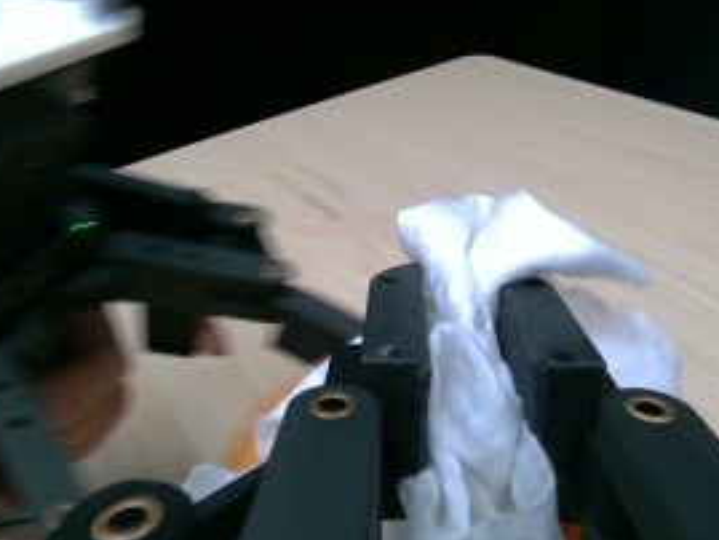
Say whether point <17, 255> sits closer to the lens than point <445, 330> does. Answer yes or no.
no
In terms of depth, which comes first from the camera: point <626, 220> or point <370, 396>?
point <370, 396>
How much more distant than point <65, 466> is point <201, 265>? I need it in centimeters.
5.3 centimeters
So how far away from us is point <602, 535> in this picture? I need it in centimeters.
6.6 centimeters
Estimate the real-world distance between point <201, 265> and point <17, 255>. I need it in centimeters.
4.3 centimeters
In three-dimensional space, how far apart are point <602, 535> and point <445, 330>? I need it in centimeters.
3.5 centimeters
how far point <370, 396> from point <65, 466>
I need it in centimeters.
6.5 centimeters
